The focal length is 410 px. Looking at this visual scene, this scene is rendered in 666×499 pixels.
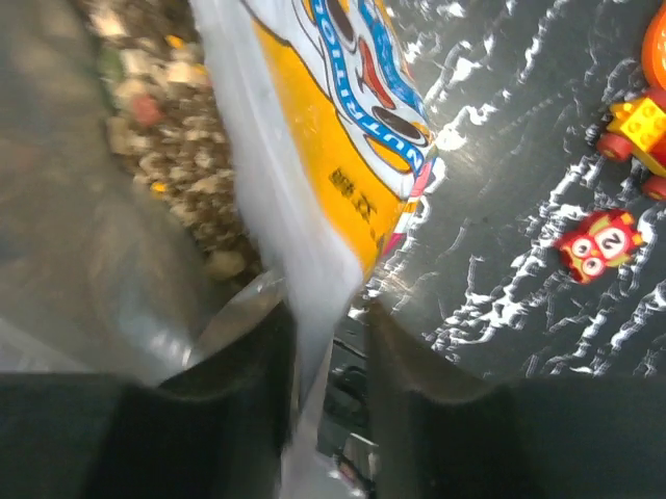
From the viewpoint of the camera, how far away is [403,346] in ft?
0.321

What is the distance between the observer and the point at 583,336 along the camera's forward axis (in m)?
0.434

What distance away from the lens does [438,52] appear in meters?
0.357

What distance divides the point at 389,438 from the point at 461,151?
1.144ft

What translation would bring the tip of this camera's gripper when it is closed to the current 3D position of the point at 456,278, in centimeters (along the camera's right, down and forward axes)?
(12.6, 0.5, 26.6)

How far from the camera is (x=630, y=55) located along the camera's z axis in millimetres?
357

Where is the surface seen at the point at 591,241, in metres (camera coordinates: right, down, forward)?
(0.246, -0.011, 0.386)

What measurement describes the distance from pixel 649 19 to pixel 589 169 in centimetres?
13.1

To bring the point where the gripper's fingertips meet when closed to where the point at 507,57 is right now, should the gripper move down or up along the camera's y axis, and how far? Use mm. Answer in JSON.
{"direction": "up", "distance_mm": 193}

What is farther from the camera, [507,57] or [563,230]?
[563,230]

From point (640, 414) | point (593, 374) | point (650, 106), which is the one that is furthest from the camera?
point (593, 374)

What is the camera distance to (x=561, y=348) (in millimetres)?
438

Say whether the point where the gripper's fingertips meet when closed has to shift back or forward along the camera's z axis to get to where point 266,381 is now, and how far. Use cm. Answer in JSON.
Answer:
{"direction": "back", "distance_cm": 7.2}

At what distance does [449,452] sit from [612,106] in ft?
1.380

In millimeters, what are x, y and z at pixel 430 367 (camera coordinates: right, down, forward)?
(20, 24, 85)

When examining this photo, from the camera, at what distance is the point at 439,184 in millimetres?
389

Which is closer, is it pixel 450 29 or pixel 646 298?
pixel 450 29

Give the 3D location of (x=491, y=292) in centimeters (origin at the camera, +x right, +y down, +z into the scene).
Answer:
(16.3, 4.0, 42.0)

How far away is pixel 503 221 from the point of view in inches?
15.72

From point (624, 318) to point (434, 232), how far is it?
0.753 feet

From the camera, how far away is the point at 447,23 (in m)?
0.350

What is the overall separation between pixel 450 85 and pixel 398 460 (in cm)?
36.1

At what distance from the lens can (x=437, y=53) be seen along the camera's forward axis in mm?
357

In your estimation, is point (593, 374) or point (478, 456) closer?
point (478, 456)

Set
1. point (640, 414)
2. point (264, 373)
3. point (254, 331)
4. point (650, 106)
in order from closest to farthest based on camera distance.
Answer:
point (640, 414) → point (264, 373) → point (254, 331) → point (650, 106)

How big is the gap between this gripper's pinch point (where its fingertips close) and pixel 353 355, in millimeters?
309

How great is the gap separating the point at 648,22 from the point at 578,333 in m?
0.297
